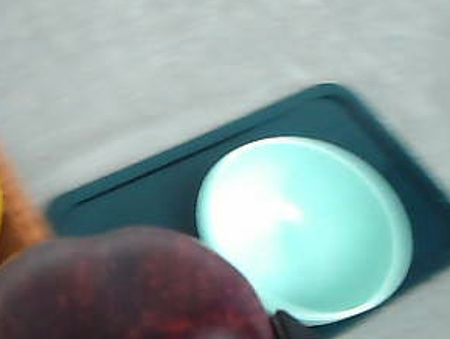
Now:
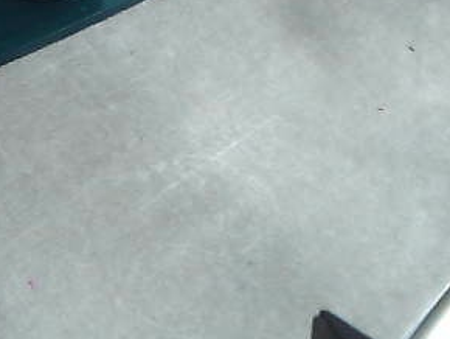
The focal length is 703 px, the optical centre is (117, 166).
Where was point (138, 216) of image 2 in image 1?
out of view
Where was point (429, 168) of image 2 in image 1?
out of view
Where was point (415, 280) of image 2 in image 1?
out of view
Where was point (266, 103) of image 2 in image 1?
out of view
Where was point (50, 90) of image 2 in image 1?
out of view
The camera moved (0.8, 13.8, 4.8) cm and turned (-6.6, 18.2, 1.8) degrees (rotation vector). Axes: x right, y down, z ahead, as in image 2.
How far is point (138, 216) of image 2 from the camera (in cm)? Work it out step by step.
Same point in image 1: out of view, so can't triangulate
Depth: about 37.9 cm
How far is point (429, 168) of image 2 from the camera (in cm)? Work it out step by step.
Same point in image 1: out of view, so can't triangulate
Depth: about 47.2 cm
